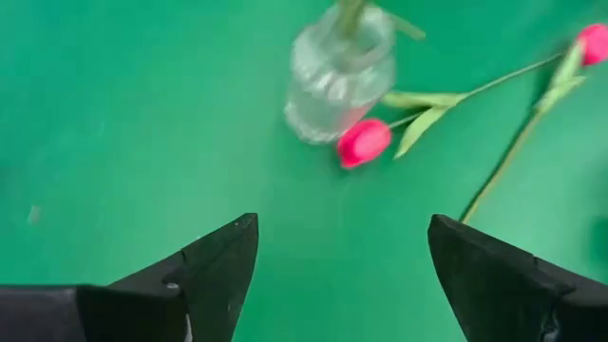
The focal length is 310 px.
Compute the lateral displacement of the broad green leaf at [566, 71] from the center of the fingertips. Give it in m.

Just about 0.275m to the right.

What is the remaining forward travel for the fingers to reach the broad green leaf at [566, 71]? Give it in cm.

Estimated 25.8cm.

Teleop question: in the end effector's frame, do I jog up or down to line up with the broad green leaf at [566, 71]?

Move up.

